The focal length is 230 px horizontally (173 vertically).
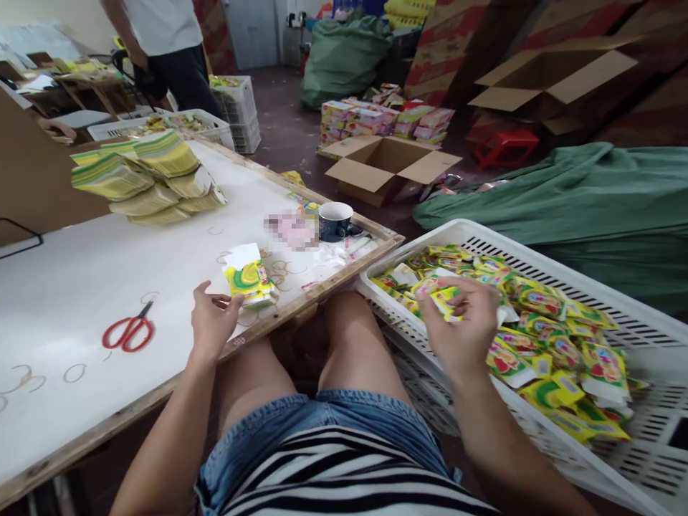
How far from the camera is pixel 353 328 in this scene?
0.488m

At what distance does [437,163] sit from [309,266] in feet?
4.530

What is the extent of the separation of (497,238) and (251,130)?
204.7cm

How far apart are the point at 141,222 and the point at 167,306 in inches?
11.75

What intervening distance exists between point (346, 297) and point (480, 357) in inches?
13.49

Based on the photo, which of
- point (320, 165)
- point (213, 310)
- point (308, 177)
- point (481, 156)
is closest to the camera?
point (213, 310)

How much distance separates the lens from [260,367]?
1.392 ft

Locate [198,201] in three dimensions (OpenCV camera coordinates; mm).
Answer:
(-358, -185, 507)

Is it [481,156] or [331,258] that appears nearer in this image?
[331,258]

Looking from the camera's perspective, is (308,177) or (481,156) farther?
(481,156)

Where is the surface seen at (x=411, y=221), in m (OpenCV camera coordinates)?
(0.426, -0.320, 1.681)

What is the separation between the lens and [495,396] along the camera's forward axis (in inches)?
10.77

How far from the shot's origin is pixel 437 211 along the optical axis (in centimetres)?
140.3

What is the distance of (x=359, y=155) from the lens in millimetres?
1556

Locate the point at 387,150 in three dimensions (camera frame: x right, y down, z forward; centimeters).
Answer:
(28.6, -100.7, 175.0)

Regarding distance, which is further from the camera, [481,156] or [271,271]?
[481,156]

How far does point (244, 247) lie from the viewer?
46.6cm

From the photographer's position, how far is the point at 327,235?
538mm

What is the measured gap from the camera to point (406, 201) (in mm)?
1749

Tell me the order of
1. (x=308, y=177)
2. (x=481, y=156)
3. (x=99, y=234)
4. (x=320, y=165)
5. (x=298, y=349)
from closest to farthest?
(x=99, y=234), (x=298, y=349), (x=308, y=177), (x=320, y=165), (x=481, y=156)

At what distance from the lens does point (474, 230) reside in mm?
736

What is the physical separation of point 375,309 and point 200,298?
1.382 ft

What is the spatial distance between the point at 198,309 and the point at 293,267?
22.7 cm
